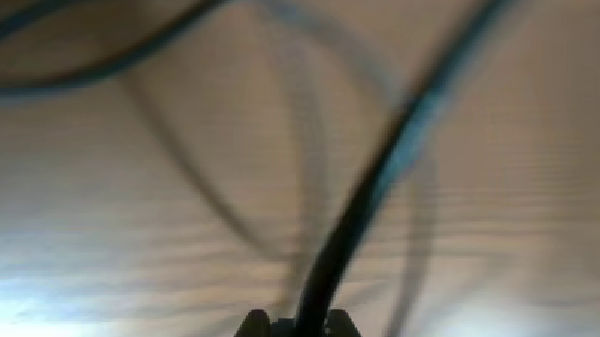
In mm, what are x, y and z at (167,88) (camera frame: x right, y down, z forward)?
(-51, -31, 186)

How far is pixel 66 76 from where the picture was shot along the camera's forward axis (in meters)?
0.164

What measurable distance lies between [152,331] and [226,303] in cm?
3.2

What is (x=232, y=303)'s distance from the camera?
0.210 meters

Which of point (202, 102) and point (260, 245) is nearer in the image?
point (202, 102)

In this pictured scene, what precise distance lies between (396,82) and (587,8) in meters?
0.224

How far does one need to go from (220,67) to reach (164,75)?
2.4cm

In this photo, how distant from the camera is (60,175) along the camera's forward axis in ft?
0.545

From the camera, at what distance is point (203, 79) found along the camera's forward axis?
0.638 feet

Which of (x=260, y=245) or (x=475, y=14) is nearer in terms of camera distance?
(x=260, y=245)

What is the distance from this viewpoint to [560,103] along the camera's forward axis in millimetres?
360

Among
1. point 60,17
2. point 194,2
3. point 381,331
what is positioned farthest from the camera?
point 381,331

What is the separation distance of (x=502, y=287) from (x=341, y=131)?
18.1 centimetres

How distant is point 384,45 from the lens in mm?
251

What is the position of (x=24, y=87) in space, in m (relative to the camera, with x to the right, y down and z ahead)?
(-0.090, -0.027, 0.158)

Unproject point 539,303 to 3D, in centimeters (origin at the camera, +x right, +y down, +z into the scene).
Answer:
(18.0, 10.2, 36.4)

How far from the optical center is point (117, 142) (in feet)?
0.578

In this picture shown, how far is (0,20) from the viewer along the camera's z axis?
152 mm

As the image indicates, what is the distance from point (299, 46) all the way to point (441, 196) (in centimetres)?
12.9

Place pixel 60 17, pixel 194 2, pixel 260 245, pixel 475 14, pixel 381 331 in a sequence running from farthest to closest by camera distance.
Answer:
pixel 475 14 > pixel 381 331 > pixel 260 245 > pixel 194 2 > pixel 60 17

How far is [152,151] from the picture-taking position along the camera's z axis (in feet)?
0.605

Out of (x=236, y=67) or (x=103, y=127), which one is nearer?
(x=103, y=127)

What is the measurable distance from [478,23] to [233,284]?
0.213 meters
